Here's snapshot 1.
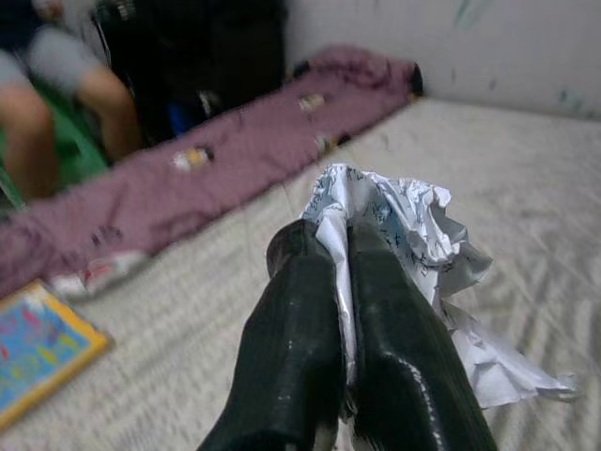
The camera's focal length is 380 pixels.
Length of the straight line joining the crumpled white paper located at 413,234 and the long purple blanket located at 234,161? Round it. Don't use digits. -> eighty-six centimetres
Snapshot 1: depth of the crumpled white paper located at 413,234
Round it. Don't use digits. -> eleven centimetres
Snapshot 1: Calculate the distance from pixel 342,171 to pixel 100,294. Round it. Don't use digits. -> sixty-two centimetres
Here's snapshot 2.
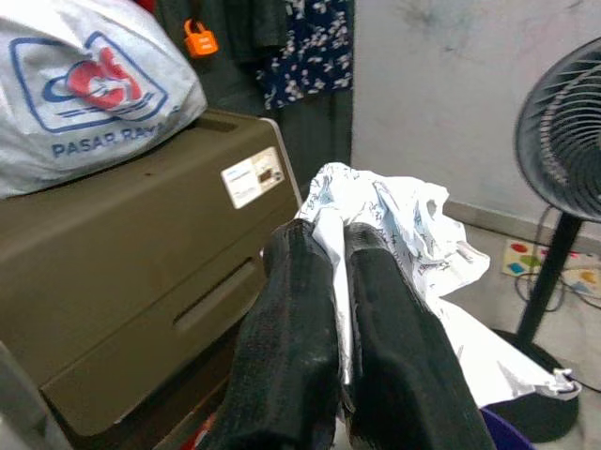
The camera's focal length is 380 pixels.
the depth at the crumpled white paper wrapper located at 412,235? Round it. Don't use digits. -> ten centimetres
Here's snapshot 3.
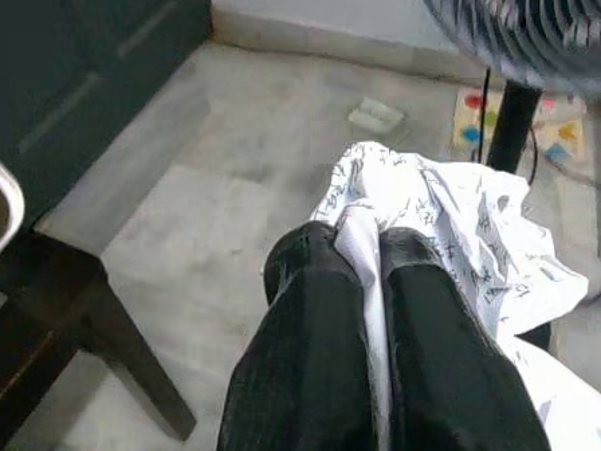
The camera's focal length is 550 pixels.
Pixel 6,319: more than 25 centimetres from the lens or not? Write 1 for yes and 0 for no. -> 1
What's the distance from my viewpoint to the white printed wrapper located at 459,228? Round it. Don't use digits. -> eleven centimetres
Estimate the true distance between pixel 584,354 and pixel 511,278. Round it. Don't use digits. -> eighty-six centimetres
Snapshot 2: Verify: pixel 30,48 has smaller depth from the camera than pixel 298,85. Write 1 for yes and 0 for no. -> 1
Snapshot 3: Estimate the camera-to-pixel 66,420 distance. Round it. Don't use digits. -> eighty-five centimetres
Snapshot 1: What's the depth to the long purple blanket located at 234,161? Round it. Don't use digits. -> ninety-three centimetres
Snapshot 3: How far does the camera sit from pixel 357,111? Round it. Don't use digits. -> one hundred twenty-three centimetres
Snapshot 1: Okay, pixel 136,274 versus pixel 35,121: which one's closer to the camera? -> pixel 136,274
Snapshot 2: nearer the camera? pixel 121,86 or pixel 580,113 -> pixel 121,86
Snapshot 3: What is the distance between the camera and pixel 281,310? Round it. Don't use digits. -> seven centimetres
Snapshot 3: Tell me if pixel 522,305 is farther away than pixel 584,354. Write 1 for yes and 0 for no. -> 0
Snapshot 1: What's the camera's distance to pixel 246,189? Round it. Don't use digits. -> eighty-two centimetres
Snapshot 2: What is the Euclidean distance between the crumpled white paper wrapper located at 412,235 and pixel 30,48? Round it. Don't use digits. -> forty-six centimetres
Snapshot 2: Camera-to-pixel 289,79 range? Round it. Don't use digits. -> one hundred thirteen centimetres
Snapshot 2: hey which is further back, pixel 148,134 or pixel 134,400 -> pixel 148,134
